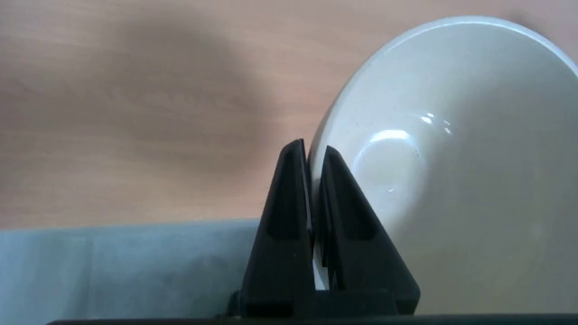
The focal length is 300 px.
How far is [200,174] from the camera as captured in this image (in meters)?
0.265

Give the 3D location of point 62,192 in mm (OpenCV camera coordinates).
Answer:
(-173, 20, 223)

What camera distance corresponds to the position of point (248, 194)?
0.278 meters

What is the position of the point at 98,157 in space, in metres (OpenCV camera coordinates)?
(-0.153, -0.007, 0.236)

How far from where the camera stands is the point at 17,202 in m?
0.211

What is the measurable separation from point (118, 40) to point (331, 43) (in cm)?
21.6

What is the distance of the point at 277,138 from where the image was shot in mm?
299

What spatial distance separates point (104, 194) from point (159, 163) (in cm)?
4.8

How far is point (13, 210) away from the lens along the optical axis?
210mm

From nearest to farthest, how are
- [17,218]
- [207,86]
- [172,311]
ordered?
[17,218], [207,86], [172,311]

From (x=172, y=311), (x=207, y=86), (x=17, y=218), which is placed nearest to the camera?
(x=17, y=218)

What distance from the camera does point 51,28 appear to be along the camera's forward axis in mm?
237

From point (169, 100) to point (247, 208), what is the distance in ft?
0.396

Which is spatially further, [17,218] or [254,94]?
[254,94]

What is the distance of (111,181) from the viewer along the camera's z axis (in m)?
0.237

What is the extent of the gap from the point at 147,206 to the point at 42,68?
0.136m

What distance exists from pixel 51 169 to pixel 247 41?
207 millimetres

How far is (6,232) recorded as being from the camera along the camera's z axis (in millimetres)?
204

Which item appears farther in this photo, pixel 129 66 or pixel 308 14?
pixel 308 14

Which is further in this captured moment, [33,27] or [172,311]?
[172,311]

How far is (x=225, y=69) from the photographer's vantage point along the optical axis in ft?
0.951

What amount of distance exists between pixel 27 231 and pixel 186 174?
118mm

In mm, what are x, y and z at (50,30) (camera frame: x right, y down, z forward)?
(-194, -111, 236)
